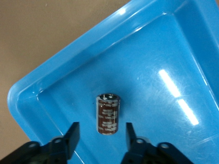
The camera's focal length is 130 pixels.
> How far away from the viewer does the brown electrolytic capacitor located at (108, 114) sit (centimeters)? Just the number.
15.2
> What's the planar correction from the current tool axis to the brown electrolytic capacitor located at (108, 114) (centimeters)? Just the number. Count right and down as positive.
(0.8, -2.8)
